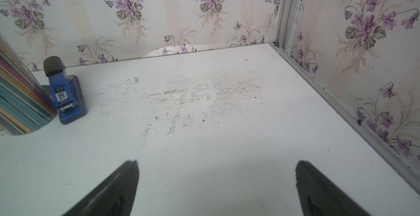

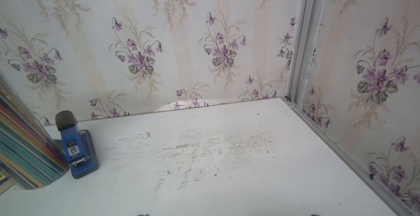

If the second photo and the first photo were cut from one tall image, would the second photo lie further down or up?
up

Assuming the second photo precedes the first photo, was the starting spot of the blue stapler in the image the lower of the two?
yes

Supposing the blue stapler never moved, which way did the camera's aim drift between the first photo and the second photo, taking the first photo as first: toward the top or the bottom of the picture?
the top

